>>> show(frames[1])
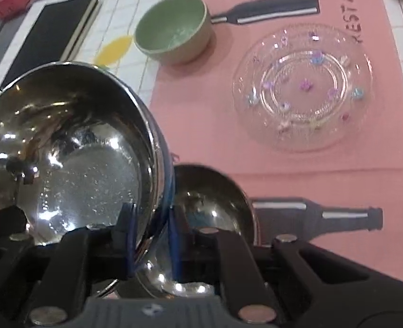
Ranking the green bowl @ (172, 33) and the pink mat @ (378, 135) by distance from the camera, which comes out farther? The green bowl
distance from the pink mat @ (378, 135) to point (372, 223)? 3.2 in
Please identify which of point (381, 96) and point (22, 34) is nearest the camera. Point (381, 96)
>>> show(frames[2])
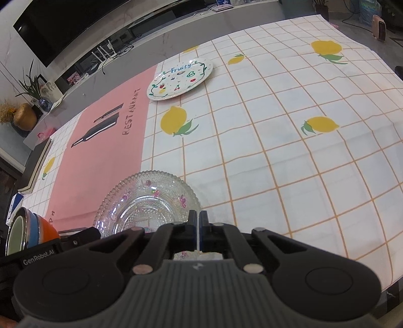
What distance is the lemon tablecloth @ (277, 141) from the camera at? 8.1 in
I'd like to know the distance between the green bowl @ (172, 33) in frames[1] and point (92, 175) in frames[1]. 12.1 in
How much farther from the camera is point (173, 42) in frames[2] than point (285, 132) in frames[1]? 32.8 in
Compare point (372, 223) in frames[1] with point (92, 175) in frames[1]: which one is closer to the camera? Point (92, 175) in frames[1]
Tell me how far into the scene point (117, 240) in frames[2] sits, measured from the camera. 3.0 in
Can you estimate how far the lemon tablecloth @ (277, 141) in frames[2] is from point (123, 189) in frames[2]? 7.3 in
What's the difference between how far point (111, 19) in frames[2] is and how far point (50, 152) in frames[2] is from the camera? 23.4 in
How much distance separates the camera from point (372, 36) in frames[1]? 13.3 in
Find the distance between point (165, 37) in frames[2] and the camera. 44.7 in
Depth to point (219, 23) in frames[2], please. 42.2 in
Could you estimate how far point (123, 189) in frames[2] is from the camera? 8.0 in
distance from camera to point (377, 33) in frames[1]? 13.3 in
